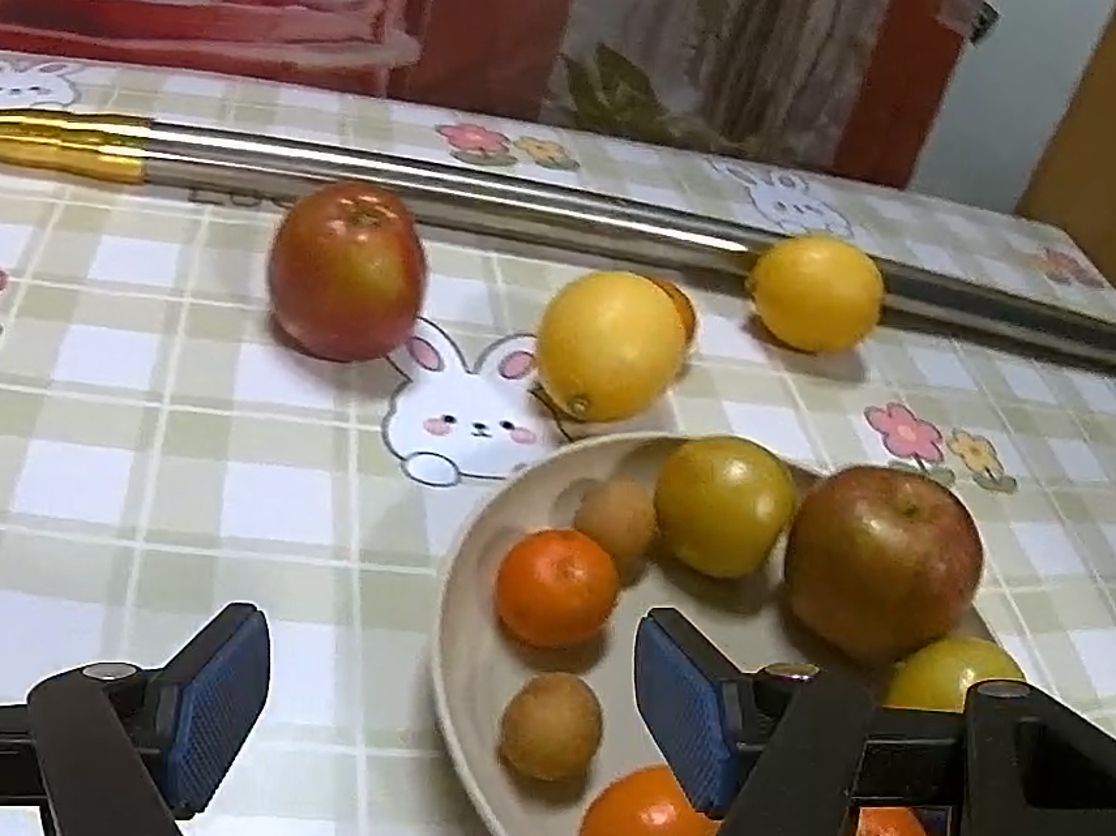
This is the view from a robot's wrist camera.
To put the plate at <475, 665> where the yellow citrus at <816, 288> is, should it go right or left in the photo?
right
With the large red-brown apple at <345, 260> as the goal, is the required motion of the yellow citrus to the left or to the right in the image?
left
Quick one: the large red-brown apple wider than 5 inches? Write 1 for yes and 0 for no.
0
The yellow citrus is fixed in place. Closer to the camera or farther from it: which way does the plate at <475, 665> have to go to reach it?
farther
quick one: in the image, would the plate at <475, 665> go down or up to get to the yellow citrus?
up
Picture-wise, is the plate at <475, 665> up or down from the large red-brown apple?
down
